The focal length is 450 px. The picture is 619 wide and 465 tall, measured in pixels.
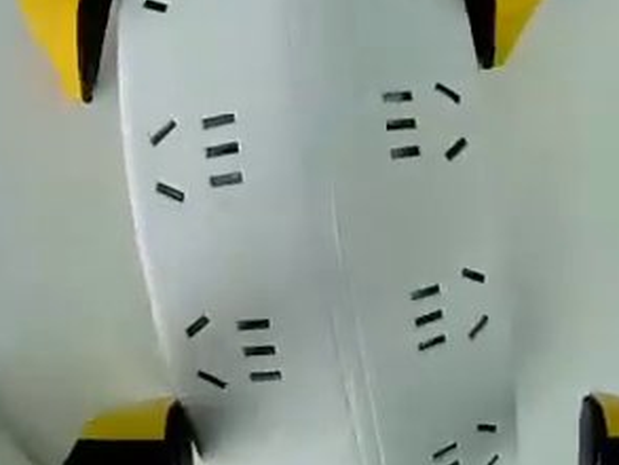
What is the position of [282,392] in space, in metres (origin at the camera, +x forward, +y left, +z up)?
(0.098, 0.007, -0.036)

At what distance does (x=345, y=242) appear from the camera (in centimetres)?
9.4

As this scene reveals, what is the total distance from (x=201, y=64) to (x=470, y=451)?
118mm

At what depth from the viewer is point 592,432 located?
74mm

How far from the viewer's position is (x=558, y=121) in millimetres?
125

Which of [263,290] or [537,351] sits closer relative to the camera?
[263,290]

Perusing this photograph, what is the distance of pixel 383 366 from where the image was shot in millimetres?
97

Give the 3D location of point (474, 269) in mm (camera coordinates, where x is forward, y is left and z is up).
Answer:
(103, -40, -9)

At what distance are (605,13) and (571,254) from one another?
0.092 metres

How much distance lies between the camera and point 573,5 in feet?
0.400

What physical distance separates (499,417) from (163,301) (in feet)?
0.304

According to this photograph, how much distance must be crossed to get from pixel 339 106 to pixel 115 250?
0.254 ft

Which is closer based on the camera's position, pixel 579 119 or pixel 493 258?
pixel 493 258

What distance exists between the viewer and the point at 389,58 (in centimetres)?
9.5

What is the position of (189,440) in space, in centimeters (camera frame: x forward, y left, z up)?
(10.1, 3.2, -5.2)

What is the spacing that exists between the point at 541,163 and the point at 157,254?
11.5 cm

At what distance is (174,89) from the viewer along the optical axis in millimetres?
95

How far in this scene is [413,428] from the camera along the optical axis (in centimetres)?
9.9

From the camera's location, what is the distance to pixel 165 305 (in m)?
0.101

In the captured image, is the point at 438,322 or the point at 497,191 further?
the point at 497,191

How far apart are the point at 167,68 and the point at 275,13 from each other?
1.09 inches
